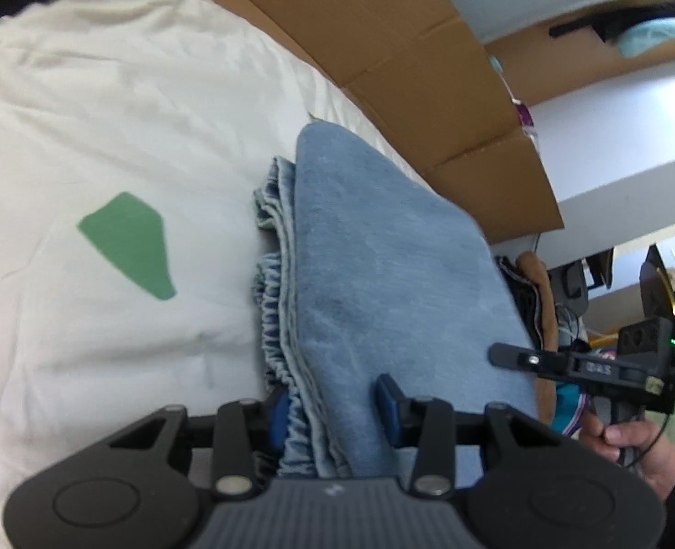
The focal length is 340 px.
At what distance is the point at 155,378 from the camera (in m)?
0.10

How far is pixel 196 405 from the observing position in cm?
11.0

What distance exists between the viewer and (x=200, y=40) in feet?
0.55

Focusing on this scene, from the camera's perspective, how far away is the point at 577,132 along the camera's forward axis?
53.2 cm

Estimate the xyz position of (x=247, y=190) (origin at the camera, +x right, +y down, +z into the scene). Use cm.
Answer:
(-4.5, -4.2, 16.4)

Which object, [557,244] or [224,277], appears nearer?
[224,277]

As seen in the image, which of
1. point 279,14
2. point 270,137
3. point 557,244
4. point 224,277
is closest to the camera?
point 224,277

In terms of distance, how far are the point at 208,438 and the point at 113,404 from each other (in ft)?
0.11

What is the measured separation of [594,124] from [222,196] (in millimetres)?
738

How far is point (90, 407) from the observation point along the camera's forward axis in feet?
0.26

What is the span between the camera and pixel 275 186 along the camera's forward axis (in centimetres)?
17.1

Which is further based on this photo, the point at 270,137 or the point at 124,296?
the point at 270,137

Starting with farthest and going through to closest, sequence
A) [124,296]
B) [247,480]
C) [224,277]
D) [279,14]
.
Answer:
[279,14], [224,277], [124,296], [247,480]

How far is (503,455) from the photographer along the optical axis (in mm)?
61

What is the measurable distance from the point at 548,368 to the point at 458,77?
0.38 metres

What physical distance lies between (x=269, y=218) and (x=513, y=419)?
0.446 feet

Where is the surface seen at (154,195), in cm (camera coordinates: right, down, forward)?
(-7.3, -3.3, 12.1)

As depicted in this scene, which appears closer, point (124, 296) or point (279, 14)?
point (124, 296)

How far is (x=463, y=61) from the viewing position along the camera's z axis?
36.7cm

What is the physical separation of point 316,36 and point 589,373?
1.521 ft

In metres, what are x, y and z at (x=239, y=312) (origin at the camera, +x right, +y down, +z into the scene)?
(-0.041, 0.016, 0.139)

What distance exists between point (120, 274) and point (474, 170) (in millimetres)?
495

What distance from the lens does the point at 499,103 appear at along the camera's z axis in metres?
0.40
